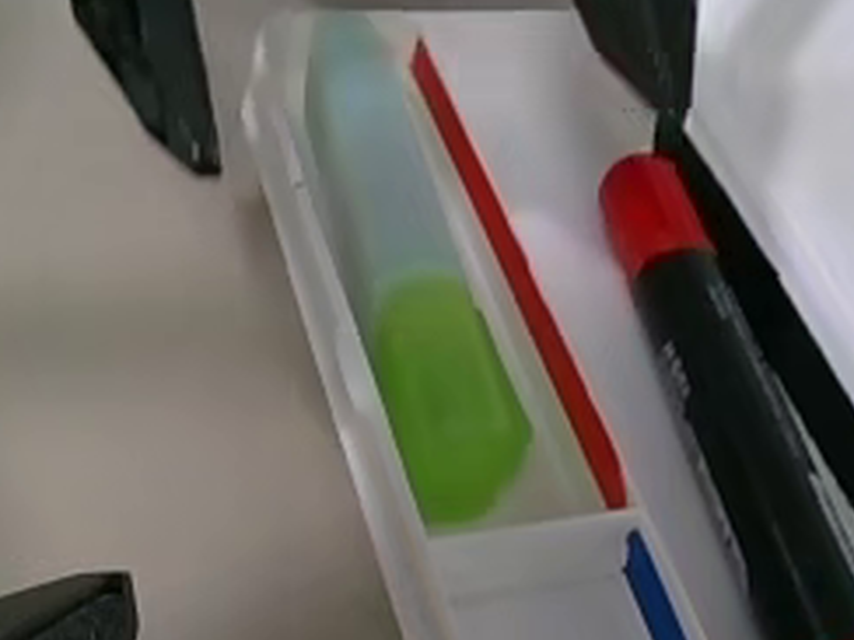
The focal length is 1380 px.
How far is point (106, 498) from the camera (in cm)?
21.0
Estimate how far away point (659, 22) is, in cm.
24.3
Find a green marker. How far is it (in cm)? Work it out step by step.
Position in the image: (439, 375)
Edge pixels: (348, 287), (453, 248)
Apparent size = sqrt((453 - 348)^2 + (287 - 248)^2) = 112 px
Real size ≈ 1.9 cm
Distance from the camera = focal length * real size / apparent size = 1380 * 1.9 / 112 = 23.4 cm
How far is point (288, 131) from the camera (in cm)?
25.3
